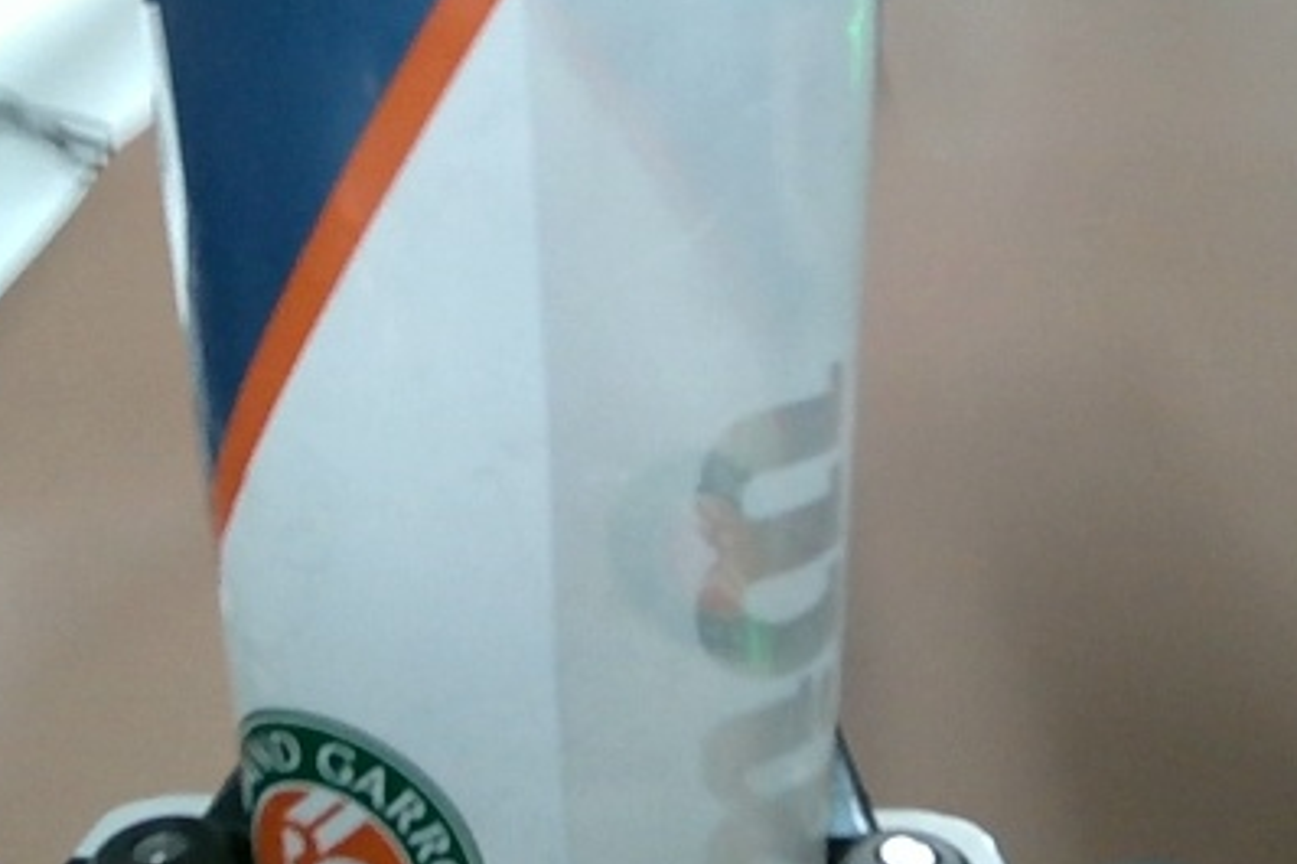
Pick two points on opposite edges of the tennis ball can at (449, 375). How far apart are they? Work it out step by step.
Real size: about 5.6 cm
Edge pixels: (201, 409), (860, 320)
Size in pixels = sqrt((860 - 201)^2 + (409 - 320)^2) = 665 px
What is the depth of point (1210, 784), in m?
0.358
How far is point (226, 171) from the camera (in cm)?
9.7
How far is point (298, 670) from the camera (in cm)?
10.4
